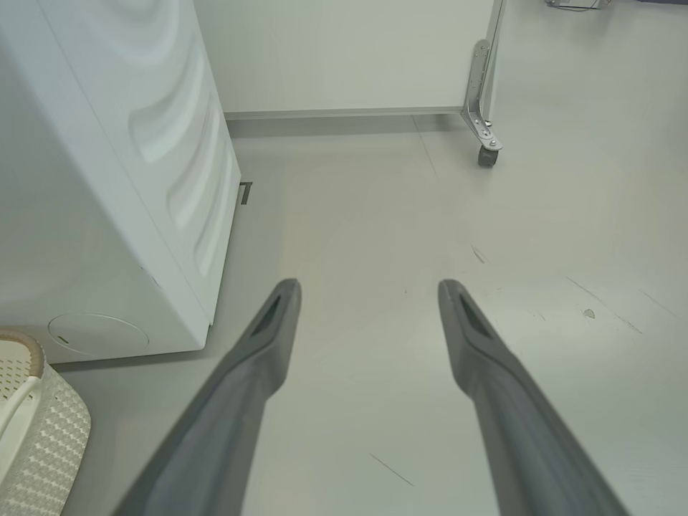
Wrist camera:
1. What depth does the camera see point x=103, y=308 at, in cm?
around 39.8 centimetres
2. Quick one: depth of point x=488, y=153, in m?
around 0.829 metres
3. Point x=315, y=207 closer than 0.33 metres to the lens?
no
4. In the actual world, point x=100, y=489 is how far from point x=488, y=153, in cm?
around 92.2 centimetres
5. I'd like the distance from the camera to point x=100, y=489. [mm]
around 388 millimetres
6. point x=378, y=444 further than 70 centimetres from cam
no
